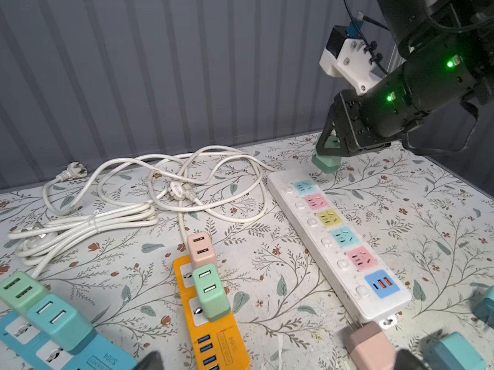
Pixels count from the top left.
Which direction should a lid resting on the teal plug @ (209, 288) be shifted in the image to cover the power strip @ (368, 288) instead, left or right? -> Right.
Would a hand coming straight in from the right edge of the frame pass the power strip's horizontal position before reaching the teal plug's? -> Yes.
